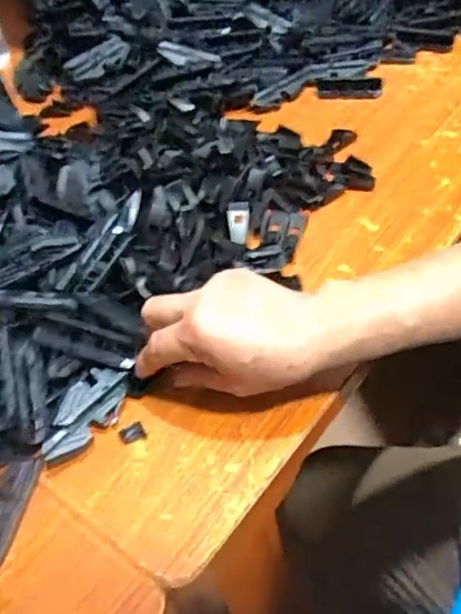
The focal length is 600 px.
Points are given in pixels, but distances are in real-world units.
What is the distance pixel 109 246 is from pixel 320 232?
18.4cm

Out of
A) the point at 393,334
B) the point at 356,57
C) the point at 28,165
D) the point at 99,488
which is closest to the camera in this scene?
the point at 393,334

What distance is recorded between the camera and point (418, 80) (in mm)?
681

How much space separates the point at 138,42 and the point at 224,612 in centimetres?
62.1

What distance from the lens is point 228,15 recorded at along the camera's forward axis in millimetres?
746

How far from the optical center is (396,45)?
710mm

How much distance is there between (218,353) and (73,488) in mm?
142

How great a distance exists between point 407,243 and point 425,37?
1.142ft

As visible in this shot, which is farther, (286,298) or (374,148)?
(374,148)

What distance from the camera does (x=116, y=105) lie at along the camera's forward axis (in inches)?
26.97

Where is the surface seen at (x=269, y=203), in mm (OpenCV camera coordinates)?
(38, -95, 554)

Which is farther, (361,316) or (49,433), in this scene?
(49,433)

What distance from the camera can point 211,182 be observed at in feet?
1.808

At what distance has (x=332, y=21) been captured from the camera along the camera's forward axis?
73.7 cm

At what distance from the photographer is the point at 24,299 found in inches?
17.65

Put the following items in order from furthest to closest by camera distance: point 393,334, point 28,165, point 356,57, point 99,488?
point 356,57, point 28,165, point 99,488, point 393,334

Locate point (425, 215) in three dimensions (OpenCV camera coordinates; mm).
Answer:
(176, -82, 531)

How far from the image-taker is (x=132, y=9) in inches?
29.15

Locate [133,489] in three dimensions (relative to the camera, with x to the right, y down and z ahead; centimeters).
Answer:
(-6.3, 12.1, 40.2)

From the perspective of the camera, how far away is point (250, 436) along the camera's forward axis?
41.5 centimetres

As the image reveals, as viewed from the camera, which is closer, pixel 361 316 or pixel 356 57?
pixel 361 316

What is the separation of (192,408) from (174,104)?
1.206 ft

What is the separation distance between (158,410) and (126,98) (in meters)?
0.395
